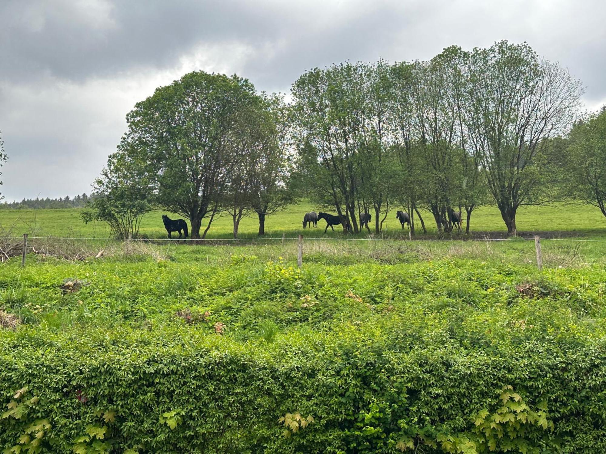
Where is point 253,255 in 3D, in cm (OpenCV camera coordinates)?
(-177, 103, 1512)

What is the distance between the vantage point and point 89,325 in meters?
7.38

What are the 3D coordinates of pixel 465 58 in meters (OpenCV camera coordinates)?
(11.56, -11.97, 29.83)

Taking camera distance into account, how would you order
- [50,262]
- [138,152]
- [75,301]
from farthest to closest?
[138,152], [50,262], [75,301]

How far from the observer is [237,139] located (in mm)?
31422

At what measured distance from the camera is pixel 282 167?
33875 millimetres

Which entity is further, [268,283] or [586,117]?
[586,117]

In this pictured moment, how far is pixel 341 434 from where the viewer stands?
5027 millimetres

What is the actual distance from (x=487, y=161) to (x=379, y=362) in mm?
29518

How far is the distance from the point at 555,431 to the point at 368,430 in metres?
2.31

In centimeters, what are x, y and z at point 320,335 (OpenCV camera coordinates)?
(26, 162, 624)

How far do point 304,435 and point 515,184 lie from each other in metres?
30.4

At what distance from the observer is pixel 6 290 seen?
10.7 meters

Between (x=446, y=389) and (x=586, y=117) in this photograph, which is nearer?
(x=446, y=389)

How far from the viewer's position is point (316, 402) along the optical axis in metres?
5.13

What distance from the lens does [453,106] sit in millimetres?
31141

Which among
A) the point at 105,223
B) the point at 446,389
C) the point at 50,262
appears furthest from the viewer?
the point at 105,223

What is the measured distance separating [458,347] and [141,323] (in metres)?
5.91

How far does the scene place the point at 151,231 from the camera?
36375 millimetres

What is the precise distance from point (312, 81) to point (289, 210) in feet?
93.2

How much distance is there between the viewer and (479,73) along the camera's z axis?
29.9 metres

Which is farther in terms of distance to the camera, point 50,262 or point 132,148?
point 132,148

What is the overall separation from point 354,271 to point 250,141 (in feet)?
70.9
